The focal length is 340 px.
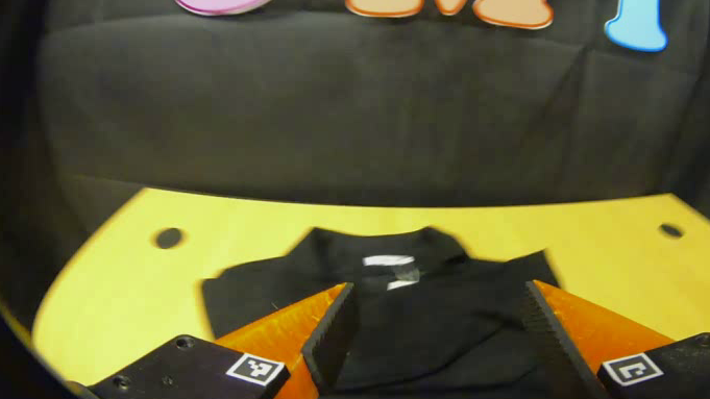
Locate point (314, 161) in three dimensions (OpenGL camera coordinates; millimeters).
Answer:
(-71, 70, -563)

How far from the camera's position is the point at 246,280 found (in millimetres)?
367

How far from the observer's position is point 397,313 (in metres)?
0.32

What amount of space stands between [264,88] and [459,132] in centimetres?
33.8

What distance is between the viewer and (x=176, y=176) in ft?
1.92

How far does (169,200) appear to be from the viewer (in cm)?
53.7

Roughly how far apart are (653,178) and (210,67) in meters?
0.98

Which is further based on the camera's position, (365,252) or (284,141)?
(284,141)

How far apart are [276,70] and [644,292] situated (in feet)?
2.25

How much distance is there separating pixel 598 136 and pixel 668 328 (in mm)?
447

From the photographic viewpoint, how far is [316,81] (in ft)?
1.60

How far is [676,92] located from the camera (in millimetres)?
409

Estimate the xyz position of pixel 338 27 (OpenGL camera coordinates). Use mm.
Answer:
(-40, 288, -438)

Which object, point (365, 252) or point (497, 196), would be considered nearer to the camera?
point (365, 252)

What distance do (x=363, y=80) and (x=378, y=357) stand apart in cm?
42.9

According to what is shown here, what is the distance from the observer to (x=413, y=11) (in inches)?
16.40

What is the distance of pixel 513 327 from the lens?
0.899 feet

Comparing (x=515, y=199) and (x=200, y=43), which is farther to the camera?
(x=515, y=199)

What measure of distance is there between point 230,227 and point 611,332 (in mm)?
492

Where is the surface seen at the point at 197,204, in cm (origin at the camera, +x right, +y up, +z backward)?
(-27.9, -2.2, -53.7)

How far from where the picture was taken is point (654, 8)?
320mm
